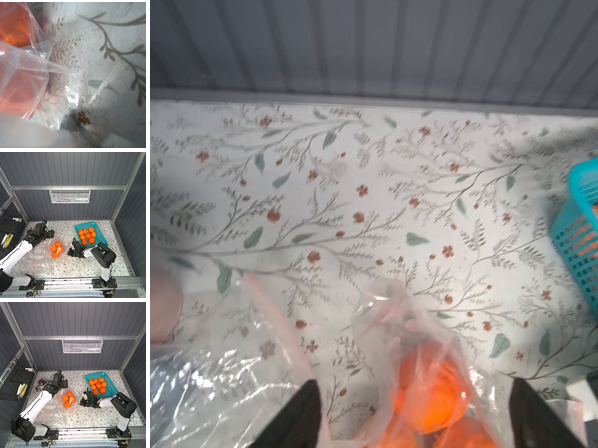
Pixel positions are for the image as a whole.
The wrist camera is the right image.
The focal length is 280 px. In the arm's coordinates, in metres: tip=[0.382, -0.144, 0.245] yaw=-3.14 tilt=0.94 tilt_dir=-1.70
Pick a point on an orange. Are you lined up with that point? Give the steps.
Orange: at (431, 396)
Going straight down, the gripper lands at: (377, 386)
Gap right in the picture ≈ 0.046 m
Gap up in the picture ≈ -0.007 m
Picture right, in the arm's axes = (cos(yaw), sin(yaw)) = (cos(-3.14), sin(-3.14)) = (-1.000, -0.002)
Picture up, in the arm's axes = (-sin(yaw), cos(yaw)) = (0.002, -1.000)
Move = gap right * picture right + gap up * picture up = 0.046 * (-1.000, -0.002) + (-0.007) * (0.002, -1.000) = (-0.046, 0.007) m
Target = tip + move = (0.382, -0.144) + (-0.046, 0.007) = (0.336, -0.137) m
Length of the move = sqrt((-0.046)^2 + 0.007^2) = 0.047 m
Lined up (within 0.02 m)? 0.047 >= 0.02, so no
